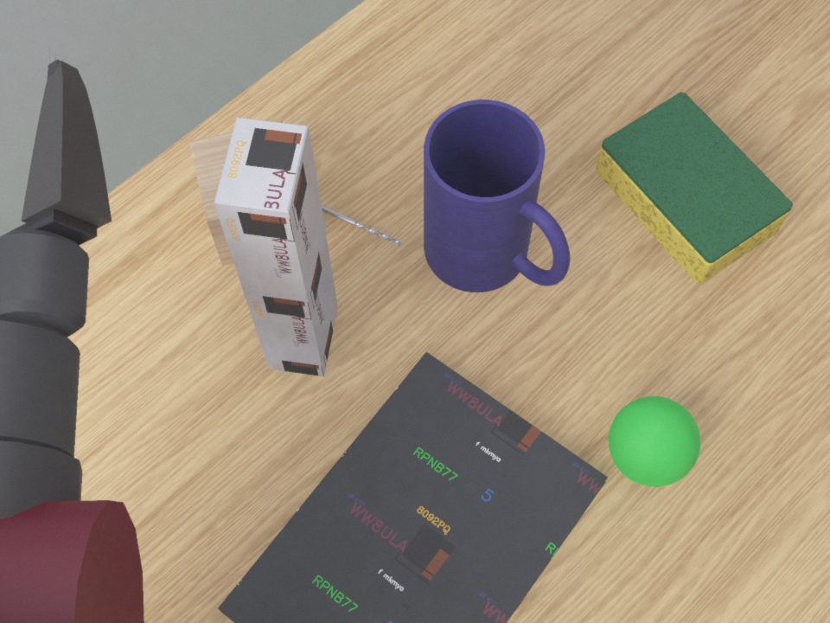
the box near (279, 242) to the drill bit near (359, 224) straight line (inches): 8.0
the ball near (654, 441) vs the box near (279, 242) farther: ball
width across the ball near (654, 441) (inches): 2.0
